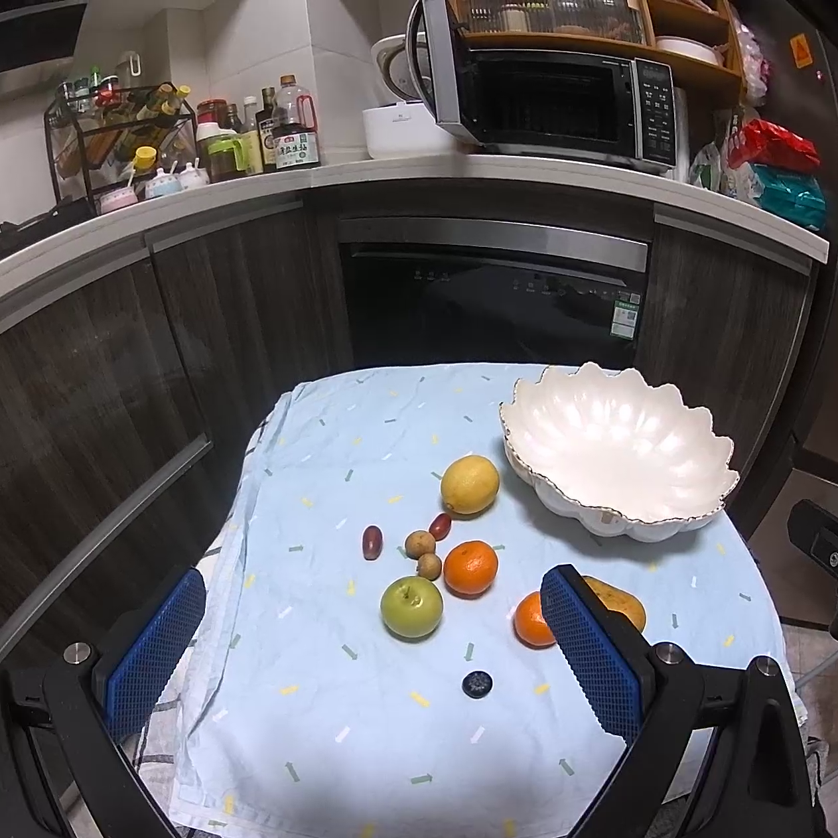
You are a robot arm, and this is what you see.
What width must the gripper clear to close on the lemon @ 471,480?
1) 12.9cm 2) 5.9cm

2

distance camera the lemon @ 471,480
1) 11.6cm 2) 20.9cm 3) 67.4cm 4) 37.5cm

4

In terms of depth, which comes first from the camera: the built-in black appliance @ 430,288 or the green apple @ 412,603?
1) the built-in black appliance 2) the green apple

2

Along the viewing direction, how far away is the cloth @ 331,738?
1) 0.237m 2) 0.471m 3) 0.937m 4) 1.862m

1

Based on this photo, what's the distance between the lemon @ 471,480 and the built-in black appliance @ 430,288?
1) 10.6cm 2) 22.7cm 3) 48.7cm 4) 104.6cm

3

